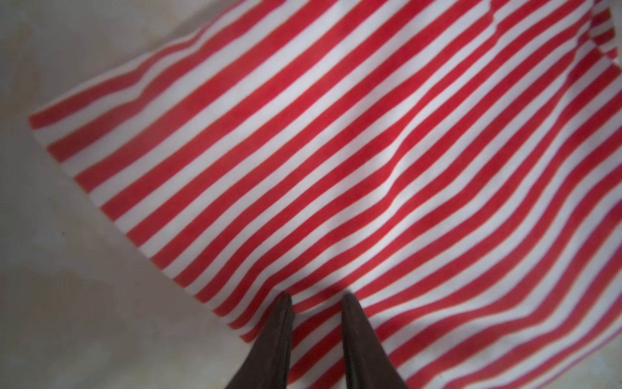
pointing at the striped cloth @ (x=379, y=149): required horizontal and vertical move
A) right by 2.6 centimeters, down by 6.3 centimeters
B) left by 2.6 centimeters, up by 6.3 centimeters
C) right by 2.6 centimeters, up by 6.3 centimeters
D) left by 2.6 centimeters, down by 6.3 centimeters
C

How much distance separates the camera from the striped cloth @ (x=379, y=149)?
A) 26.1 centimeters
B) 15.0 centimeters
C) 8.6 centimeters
C

